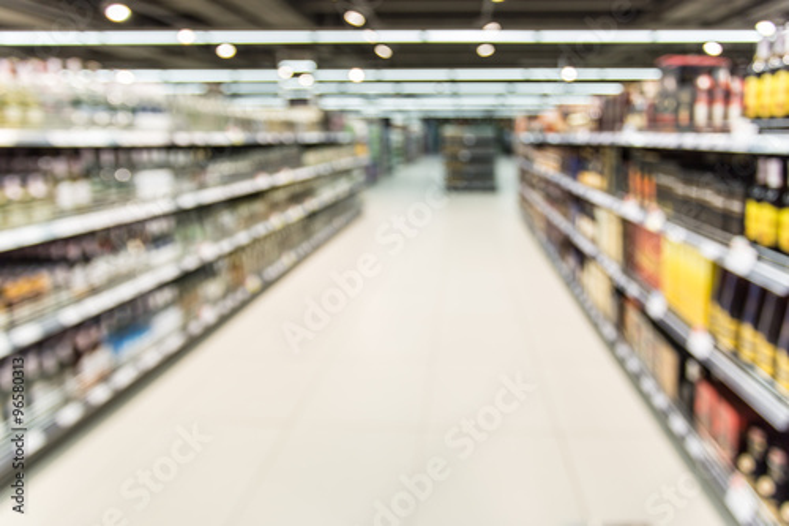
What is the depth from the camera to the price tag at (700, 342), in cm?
218.8
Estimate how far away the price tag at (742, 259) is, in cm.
187.5
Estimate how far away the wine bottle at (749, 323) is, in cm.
193.1
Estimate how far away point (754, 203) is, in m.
1.880
